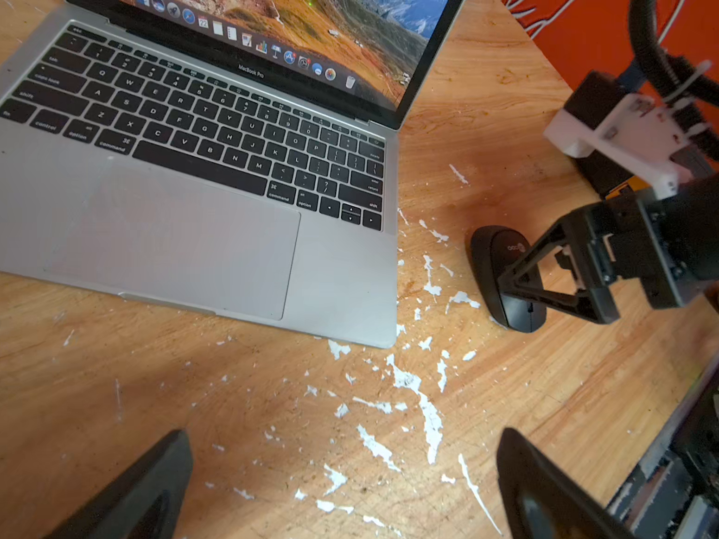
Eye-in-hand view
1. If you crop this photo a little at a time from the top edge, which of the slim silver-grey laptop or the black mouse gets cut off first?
the slim silver-grey laptop
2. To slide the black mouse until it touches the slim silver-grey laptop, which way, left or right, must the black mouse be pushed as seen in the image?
left
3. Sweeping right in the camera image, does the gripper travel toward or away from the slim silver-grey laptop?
away from
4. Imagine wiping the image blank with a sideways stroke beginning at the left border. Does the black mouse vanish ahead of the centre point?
no
